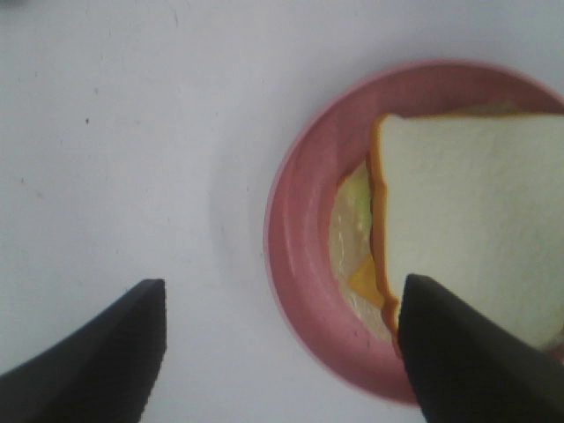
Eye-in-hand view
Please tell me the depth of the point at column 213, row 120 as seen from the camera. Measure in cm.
I'd estimate 27.8 centimetres.
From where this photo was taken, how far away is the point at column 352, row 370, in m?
About 0.276 metres.
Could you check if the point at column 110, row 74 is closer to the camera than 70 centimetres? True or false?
true
